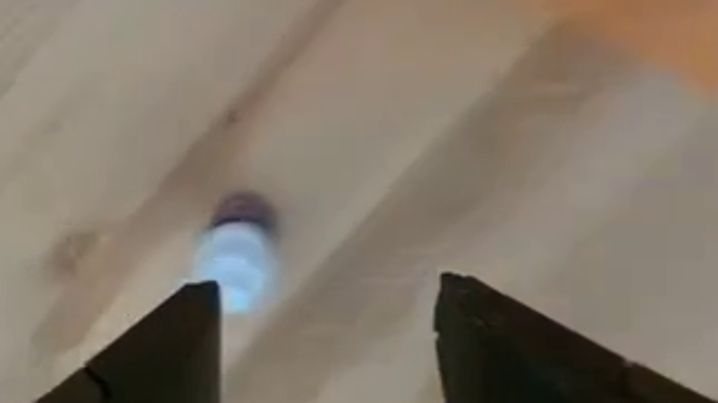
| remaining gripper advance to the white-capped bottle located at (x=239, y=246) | 2.9 inches. |
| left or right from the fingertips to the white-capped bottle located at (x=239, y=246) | Left. |
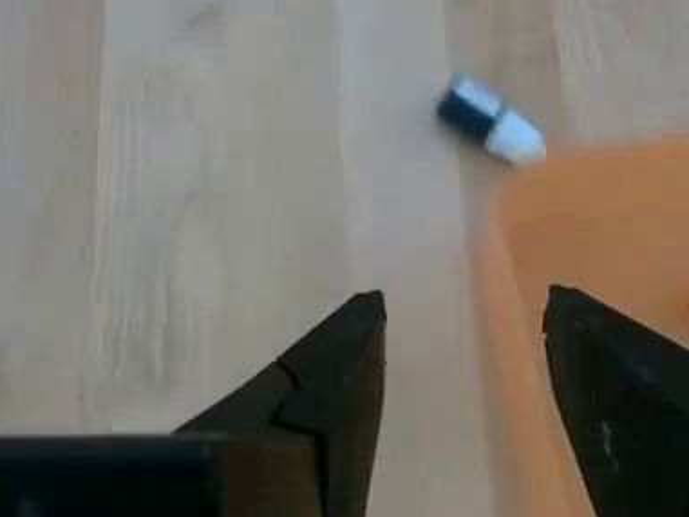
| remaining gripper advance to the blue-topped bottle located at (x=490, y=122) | 4.8 inches. |
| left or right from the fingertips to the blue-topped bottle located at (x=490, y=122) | Right. |
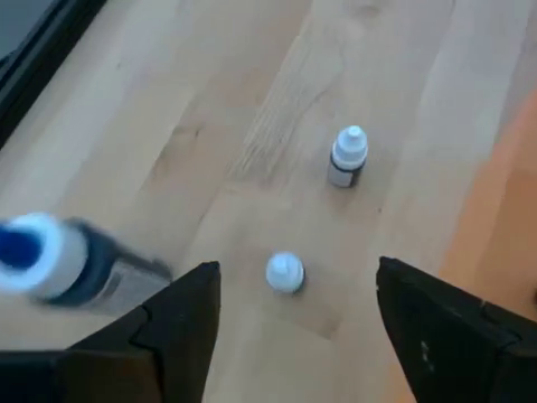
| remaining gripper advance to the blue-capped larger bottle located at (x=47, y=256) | 0.3 inches. |
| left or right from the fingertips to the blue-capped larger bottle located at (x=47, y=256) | Left. |
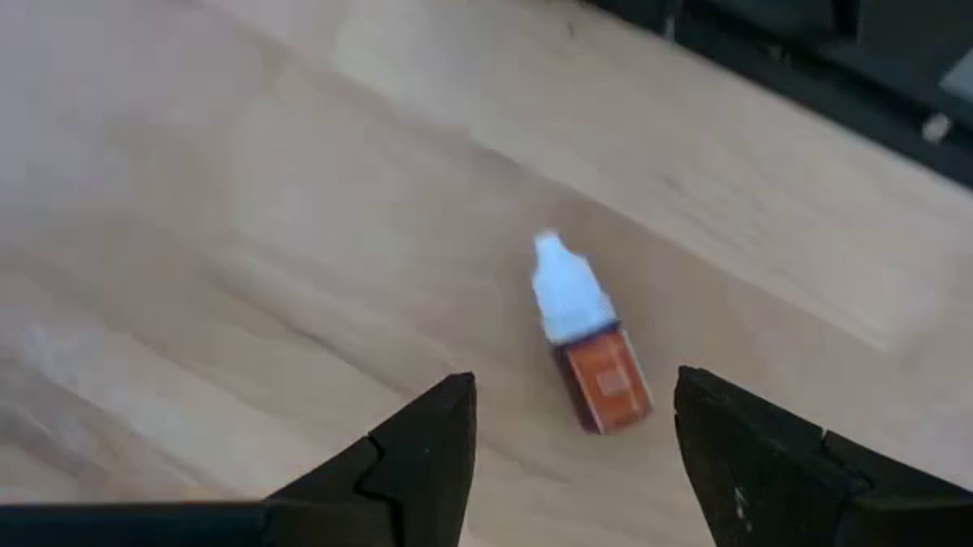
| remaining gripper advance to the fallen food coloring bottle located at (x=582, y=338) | 0.6 inches. |
